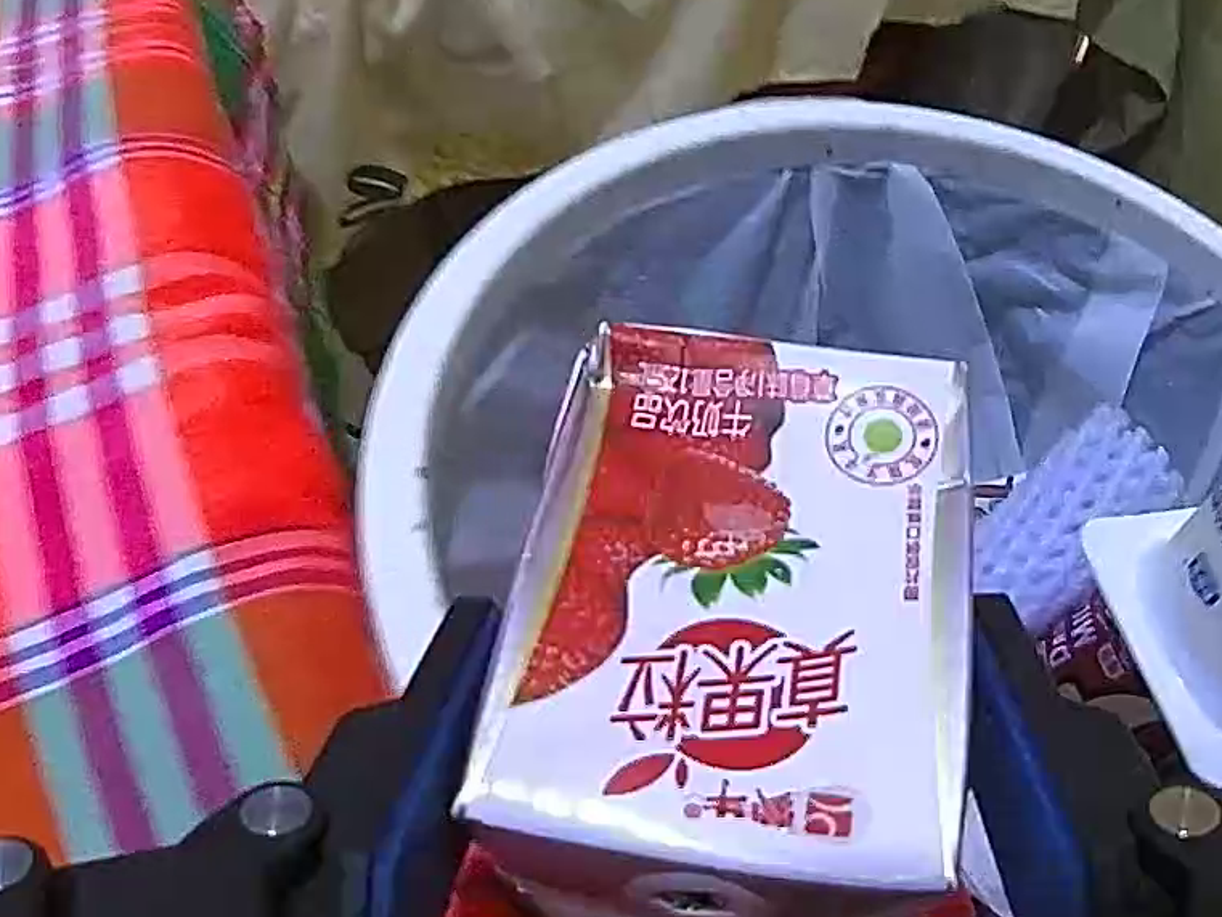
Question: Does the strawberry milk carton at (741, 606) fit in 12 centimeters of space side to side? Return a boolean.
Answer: True

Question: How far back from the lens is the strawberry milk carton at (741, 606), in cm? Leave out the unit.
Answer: 10.5

